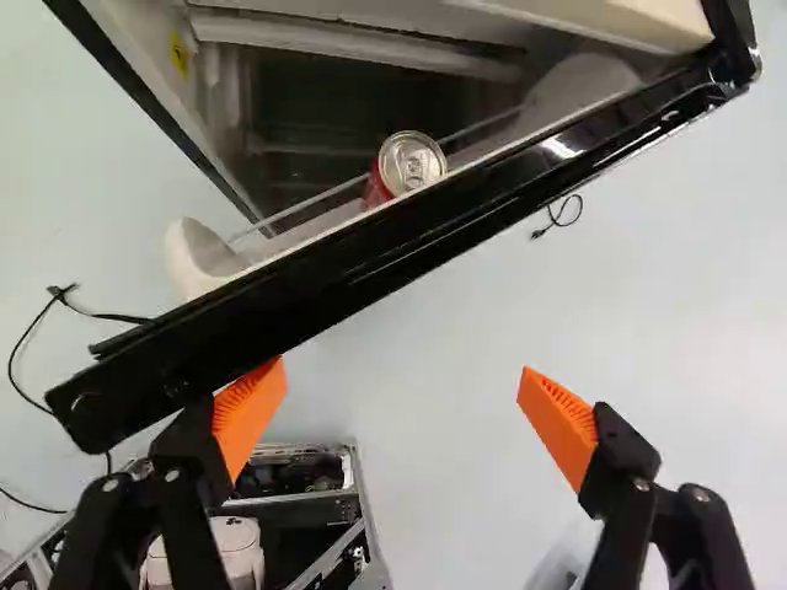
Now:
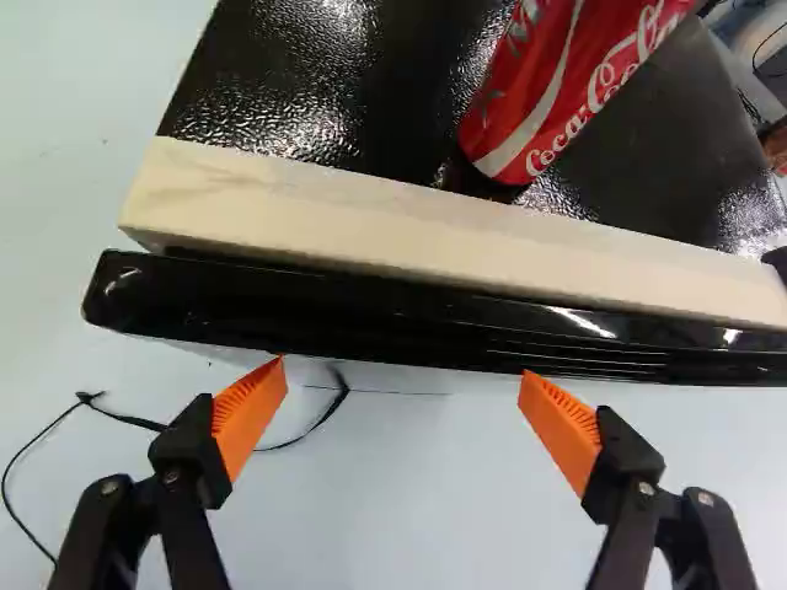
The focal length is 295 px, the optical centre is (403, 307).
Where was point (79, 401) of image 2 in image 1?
[52, 297]
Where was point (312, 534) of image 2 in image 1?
[311, 379]
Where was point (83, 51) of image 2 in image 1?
out of view
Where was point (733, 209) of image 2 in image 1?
out of view
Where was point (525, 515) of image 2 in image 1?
[492, 348]
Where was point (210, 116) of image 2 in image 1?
out of view
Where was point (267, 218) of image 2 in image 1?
out of view
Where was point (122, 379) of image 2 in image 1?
[86, 269]
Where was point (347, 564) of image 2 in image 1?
[345, 398]
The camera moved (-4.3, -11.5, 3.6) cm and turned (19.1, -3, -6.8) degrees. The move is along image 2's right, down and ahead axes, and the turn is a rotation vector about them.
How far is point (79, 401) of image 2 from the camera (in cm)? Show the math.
In image 1: (52, 297)
Lens distortion: too large to triangulate
Estimated depth ≈ 69.3 cm
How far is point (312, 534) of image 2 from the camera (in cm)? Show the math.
In image 1: (311, 379)
Lens distortion: small
With the camera's turn undone = (311, 379) rotated by (-19.1, 3, 6.8) degrees = (301, 482)
Disparity in y = 482 - 534 = -52 px
Pixels from centre = 482 - 307 = 175 px
Depth = (focal length × move down - pixels from centre × move ahead) / disparity = (295 × (-11.5) - 175 × 3.6) / (-52) = (-3392.5 - 630) / (-52) = -4022.5 / (-52) = 77.4 cm
